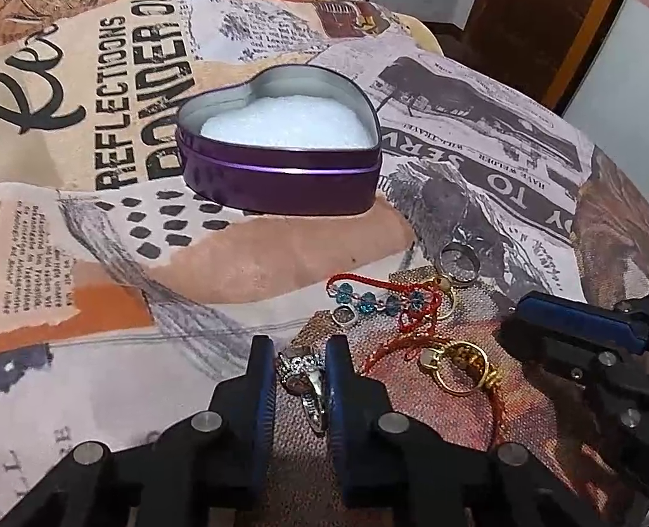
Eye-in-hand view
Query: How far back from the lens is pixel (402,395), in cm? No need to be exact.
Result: 13 cm
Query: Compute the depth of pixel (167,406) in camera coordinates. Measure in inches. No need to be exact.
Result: 4 in
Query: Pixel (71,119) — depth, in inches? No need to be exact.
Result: 8 in
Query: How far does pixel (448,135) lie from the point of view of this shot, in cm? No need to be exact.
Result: 23 cm
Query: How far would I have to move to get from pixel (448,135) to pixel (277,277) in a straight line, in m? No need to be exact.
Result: 0.15 m
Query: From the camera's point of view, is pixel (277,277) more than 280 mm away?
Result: no
